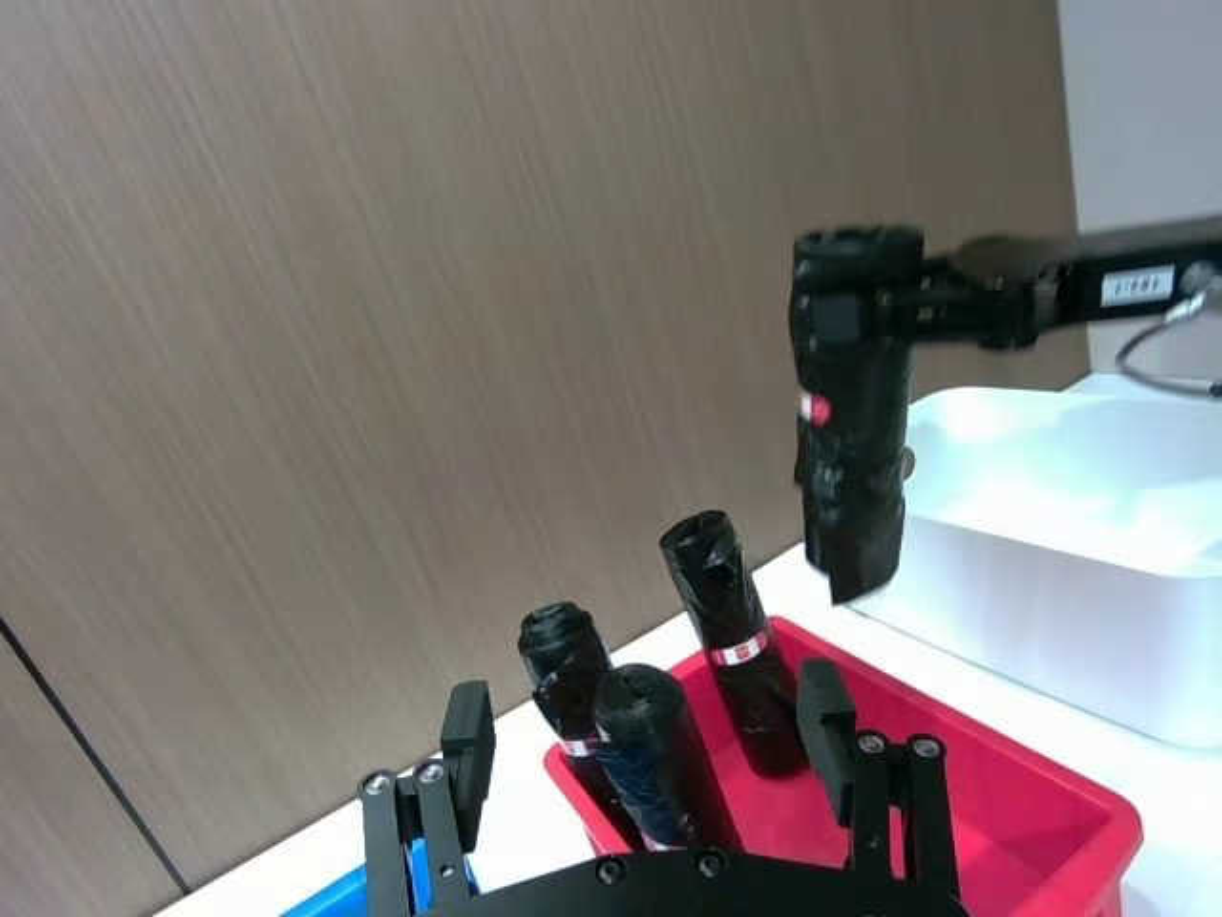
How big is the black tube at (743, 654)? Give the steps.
True size ≈ 16.2 cm
Edges: (689, 519), (791, 772)
Size in pixels = √((791 − 689)² + (772 − 519)²) = 273 px
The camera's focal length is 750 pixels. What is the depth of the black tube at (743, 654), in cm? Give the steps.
Distance from the camera = focal length × true size ÷ size in pixels = 750 × 16.2 ÷ 273 = 44.5 cm
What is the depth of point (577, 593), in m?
0.61
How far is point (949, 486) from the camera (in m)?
0.64
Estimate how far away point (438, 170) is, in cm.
51.1
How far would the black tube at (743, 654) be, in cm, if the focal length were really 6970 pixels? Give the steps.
Distance from the camera = focal length × true size ÷ size in pixels = 6970 × 16.2 ÷ 273 = 413.6 cm
